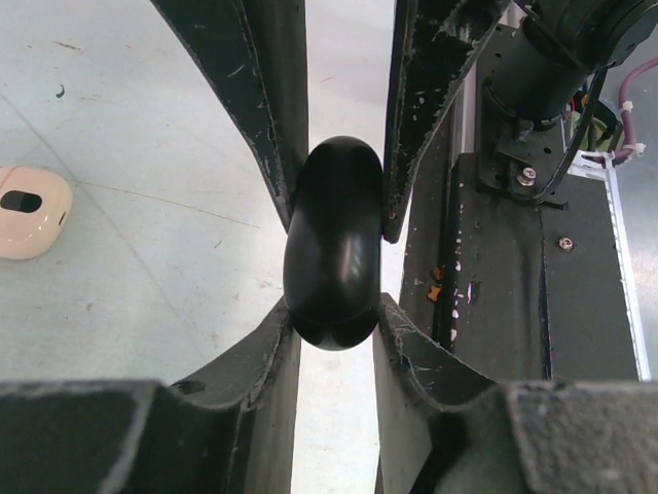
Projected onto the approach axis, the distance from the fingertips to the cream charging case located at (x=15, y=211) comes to 79 millimetres.
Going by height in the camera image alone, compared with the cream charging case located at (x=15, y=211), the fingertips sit lower.
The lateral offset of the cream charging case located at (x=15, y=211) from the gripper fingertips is 170 millimetres left.
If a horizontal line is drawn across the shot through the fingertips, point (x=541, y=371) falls below it.
